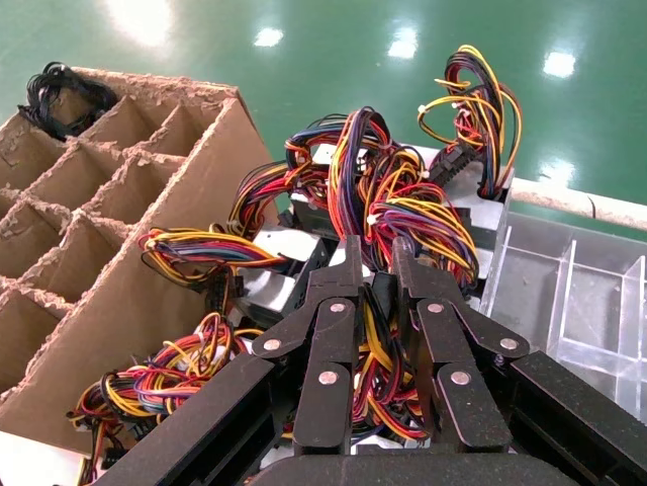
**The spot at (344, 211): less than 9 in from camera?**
No

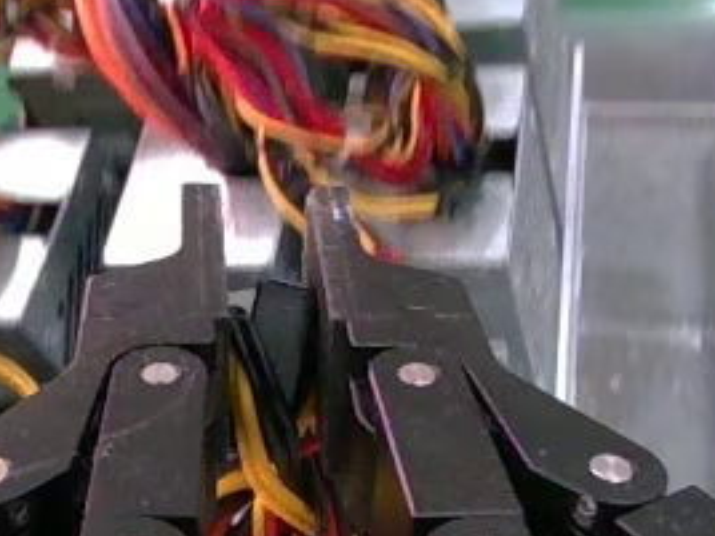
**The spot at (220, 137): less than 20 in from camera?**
Yes

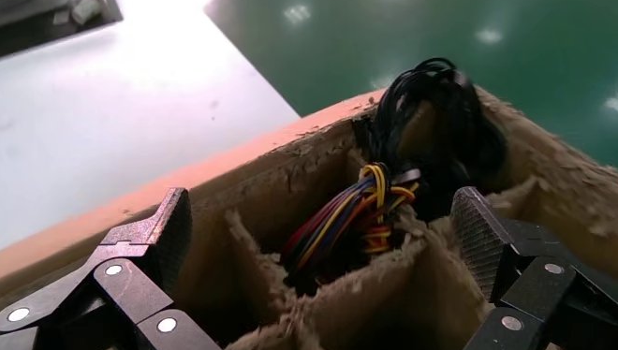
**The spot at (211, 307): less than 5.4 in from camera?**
No

